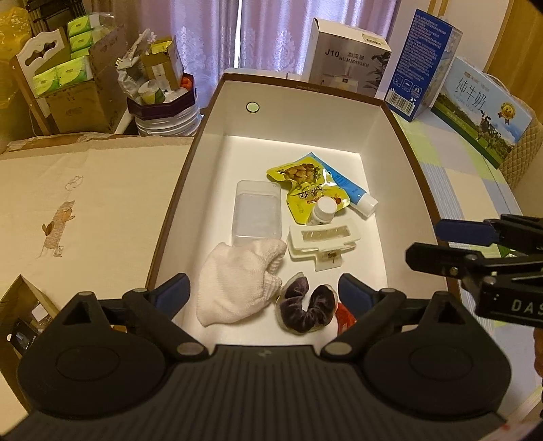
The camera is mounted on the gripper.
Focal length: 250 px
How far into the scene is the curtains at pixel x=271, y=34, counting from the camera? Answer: Approx. 114.6 cm.
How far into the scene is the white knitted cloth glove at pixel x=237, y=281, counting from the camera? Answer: Approx. 21.9 cm.
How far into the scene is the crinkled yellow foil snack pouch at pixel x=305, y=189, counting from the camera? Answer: Approx. 33.5 cm.
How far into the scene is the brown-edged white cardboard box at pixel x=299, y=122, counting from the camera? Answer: Approx. 37.3 cm.
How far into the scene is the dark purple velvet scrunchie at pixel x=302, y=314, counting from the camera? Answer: Approx. 22.3 cm.
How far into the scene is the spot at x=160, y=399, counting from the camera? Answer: Approx. 3.9 cm.
